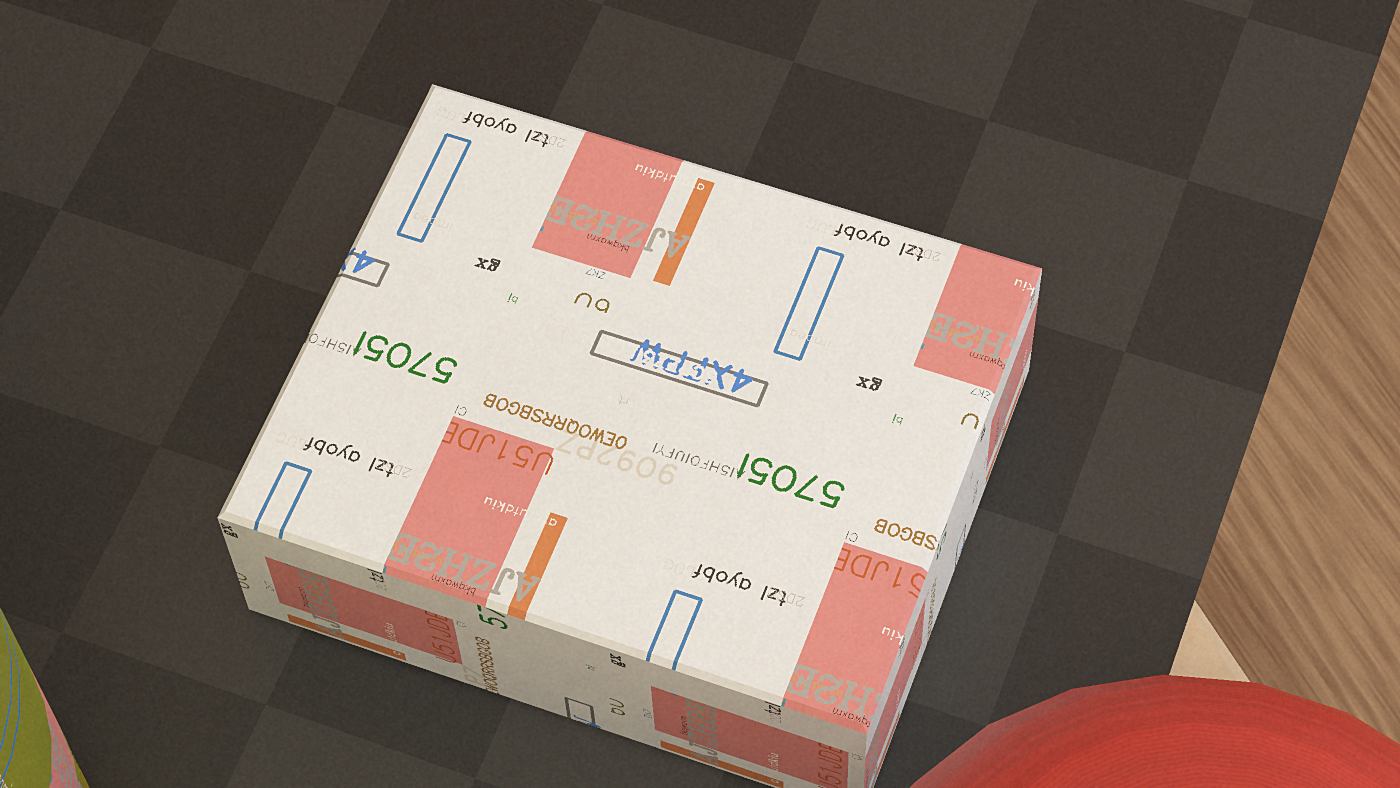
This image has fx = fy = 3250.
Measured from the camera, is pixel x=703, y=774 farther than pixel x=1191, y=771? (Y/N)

Y

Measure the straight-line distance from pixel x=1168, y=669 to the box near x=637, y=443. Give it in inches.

3

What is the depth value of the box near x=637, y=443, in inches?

16

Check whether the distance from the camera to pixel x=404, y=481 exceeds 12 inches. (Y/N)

Y

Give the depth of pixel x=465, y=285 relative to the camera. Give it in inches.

16

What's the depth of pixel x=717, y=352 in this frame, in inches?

16

